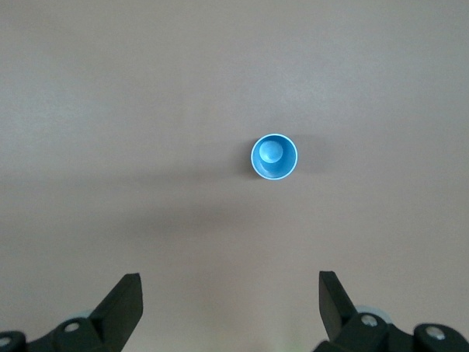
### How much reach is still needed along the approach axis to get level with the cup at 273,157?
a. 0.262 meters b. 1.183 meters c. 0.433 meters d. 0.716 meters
c

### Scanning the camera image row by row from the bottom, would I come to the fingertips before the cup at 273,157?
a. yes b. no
a

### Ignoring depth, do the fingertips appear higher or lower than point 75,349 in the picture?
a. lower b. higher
b

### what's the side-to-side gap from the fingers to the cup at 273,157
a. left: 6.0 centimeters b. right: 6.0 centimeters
b

